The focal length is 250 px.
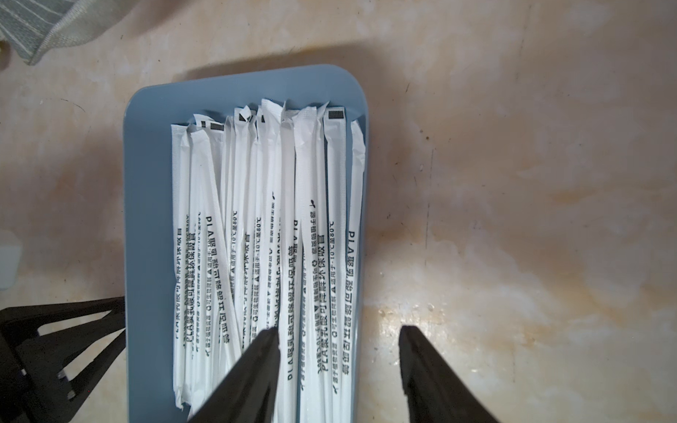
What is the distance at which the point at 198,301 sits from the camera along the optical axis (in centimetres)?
21.0

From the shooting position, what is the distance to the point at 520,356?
0.14 meters

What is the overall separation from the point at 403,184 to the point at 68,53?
391 mm

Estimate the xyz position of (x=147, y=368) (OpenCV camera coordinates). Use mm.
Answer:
(-163, 125, 209)

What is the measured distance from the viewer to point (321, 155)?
170mm

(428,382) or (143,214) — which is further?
(143,214)

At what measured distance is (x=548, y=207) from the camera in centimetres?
13.8

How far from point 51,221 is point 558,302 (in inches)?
19.45

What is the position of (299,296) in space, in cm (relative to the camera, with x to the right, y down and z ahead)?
(-2.9, 5.9, 18.5)

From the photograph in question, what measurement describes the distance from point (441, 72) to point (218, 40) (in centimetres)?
18.1

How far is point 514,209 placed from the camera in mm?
144

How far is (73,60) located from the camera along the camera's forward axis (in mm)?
267

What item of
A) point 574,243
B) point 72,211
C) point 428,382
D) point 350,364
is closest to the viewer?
point 428,382

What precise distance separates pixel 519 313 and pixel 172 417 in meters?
0.29

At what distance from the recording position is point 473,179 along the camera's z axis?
14.9 centimetres

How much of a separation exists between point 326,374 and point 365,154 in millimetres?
146

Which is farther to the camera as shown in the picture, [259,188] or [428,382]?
[259,188]

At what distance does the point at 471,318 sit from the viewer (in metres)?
0.15

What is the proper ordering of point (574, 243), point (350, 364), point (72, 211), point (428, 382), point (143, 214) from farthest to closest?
1. point (72, 211)
2. point (143, 214)
3. point (350, 364)
4. point (574, 243)
5. point (428, 382)

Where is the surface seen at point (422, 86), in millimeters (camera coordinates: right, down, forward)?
(53, -74, 157)

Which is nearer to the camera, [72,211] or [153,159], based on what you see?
[153,159]

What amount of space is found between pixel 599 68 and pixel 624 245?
87mm

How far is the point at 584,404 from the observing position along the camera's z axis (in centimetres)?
13.7
